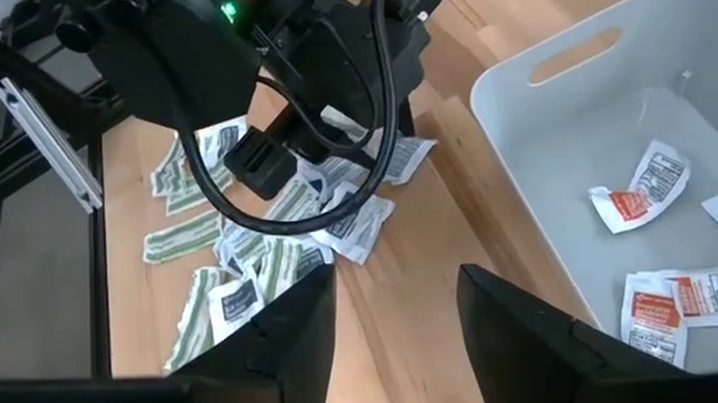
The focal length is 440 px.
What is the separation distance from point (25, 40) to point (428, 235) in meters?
3.319

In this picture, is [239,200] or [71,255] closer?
[239,200]

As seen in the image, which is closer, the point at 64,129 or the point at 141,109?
the point at 141,109

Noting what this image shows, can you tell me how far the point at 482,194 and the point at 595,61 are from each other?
10.7cm

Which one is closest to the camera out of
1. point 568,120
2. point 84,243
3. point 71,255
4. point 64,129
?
point 568,120

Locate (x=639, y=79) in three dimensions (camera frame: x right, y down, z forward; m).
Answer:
(0.178, -0.077, 0.276)

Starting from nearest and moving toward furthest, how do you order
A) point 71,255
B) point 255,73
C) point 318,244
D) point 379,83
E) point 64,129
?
point 255,73 < point 379,83 < point 318,244 < point 64,129 < point 71,255

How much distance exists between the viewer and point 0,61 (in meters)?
0.425

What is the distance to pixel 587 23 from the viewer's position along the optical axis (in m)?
0.240

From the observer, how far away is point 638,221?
254 mm

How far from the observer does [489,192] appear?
0.307 m

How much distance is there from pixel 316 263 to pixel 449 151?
13.1 centimetres

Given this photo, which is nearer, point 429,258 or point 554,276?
point 554,276

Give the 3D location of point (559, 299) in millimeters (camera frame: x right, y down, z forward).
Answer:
(119, 58, 260)

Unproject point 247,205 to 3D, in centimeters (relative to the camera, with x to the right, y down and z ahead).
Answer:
(-9.6, 0.4, 38.2)

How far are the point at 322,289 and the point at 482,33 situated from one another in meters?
0.343

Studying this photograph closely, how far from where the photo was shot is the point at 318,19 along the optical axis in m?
0.229

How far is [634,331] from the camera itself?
23.2 cm

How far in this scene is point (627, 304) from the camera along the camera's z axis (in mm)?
240

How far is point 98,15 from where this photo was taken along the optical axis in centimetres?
16.3

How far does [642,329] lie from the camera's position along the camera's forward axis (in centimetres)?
23.2

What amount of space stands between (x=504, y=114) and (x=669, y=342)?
0.153 metres

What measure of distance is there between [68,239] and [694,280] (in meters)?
2.114
